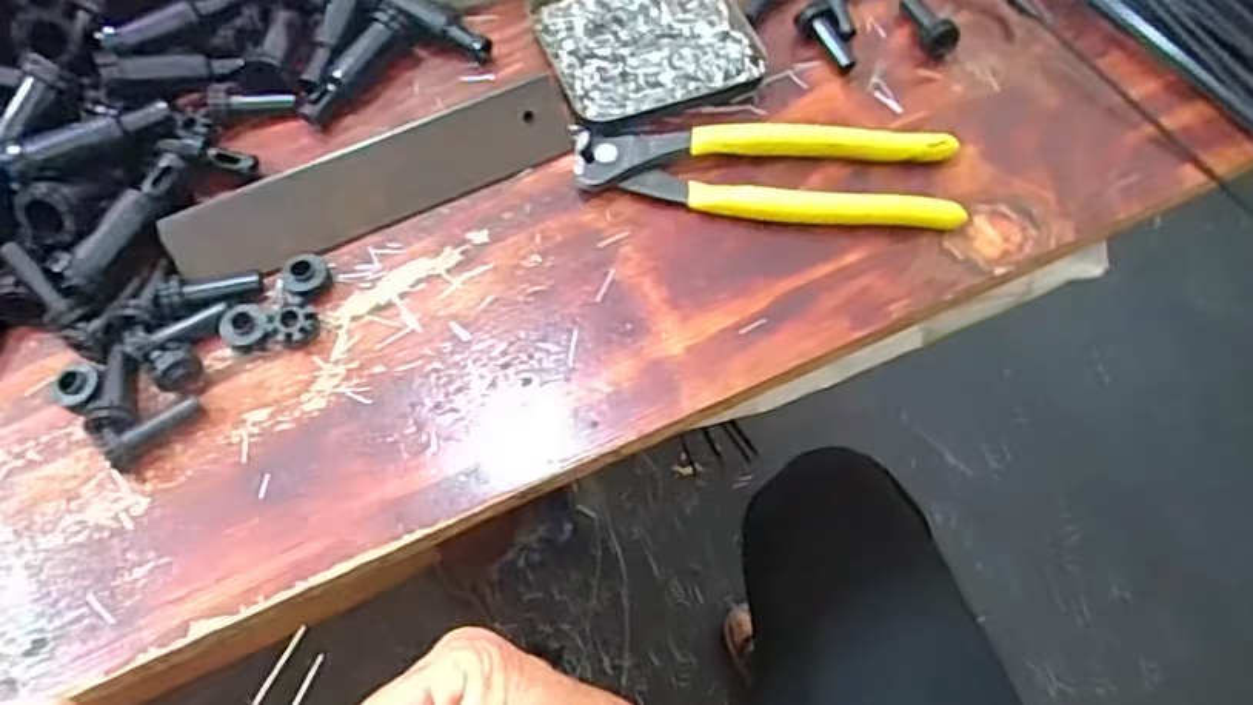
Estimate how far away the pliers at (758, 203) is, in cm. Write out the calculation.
Edges: (579, 189), (962, 206)
Actual size across the line of sight ≈ 17.0 cm
Size in pixels = sqrt((962 - 579)^2 + (206 - 189)^2) = 383 px
Focal length ≈ 870 px
Depth = focal length * actual size / size in pixels = 870 * 17.0 / 383 = 38.6 cm
